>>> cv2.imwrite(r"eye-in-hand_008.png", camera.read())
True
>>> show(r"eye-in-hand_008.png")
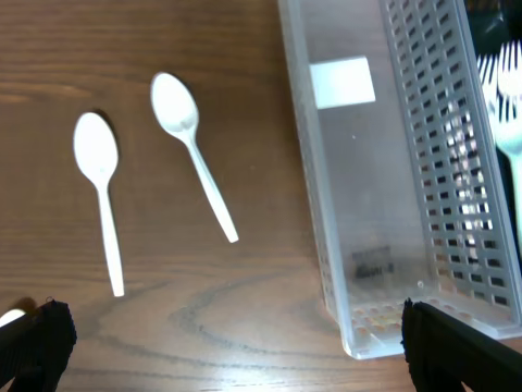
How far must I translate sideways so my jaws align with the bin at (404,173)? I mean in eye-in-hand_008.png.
right 16.4 cm
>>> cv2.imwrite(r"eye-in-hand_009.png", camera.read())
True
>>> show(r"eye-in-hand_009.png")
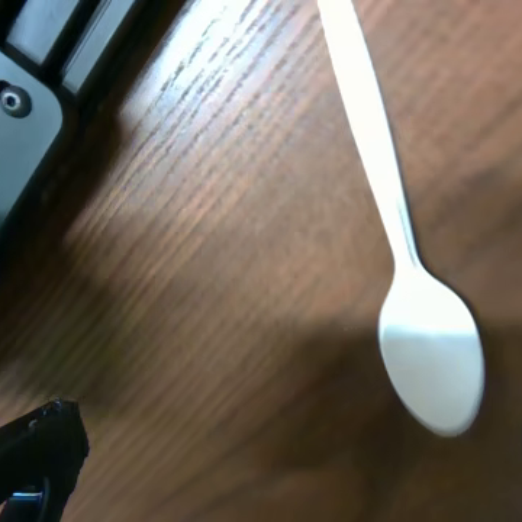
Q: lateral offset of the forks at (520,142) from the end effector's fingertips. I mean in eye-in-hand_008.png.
right 26.8 cm
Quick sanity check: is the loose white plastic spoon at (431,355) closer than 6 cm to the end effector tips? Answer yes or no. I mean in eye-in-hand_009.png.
no
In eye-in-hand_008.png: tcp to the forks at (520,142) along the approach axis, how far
around 24.5 cm
